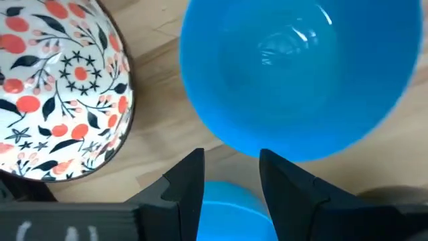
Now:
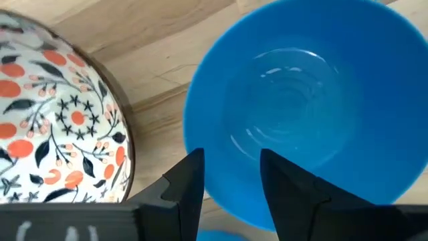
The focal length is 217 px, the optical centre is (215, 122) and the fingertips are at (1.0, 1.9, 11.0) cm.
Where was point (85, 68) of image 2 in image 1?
[86, 19]
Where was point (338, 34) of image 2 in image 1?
out of view
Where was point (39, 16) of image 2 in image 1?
out of view
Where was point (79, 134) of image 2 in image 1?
[83, 89]
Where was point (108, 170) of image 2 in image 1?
[112, 119]
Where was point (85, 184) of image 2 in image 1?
[90, 135]
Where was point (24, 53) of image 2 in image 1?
[27, 4]
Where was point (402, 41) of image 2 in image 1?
out of view
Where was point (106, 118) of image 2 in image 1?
[108, 72]
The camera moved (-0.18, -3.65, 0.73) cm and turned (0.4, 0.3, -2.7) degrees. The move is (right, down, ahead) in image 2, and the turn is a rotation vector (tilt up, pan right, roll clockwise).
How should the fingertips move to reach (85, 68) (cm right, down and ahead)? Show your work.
Same point in image 1: (86, 19)
Lens distortion: small
Without the rotation = (86, 19) rotated by (-0.4, -0.3, 2.7) degrees = (90, 15)
Disparity in y = 15 - 68 = -53 px
Pixels from centre = 15 - 122 = -107 px
Depth = (focal length * move down - pixels from centre * move ahead) / disparity = (217 * (-3.65) - (-107) * 0.73) / (-53) = (-792.05 - (-78.11)) / (-53) = -713.94 / (-53) = 13.5 cm
Right of the camera = (x - centre x) * depth / focal length = (85 - 215) * 13.5 / 217 = -8.1 cm
Down from the camera = (y - centre y) * depth / focal length = (68 - 122) * 13.5 / 217 = -3.4 cm
From the fingertips = (right, down, depth) - fingertips = (-8.1, -3.4, 13.5) - (1.0, 1.9, 11.0) = (-9.1, -5.3, 2.5) cm
Would the fingertips close on that exact spot? no
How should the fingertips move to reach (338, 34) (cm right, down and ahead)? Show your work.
Same point in image 1: out of view, so can't triangulate
Estimated depth ≈ 11.6 cm
Right of the camera = (x - centre x) * depth / focal length = (338 - 215) * 11.6 / 217 = 6.6 cm
Down from the camera = (y - centre y) * depth / focal length = (34 - 122) * 11.6 / 217 = -4.7 cm
From the fingertips = (right, down, depth) - fingertips = (6.6, -4.7, 11.6) - (1.0, 1.9, 11.0) = (5.6, -6.6, 0.6) cm
Would the fingertips close on that exact spot? no
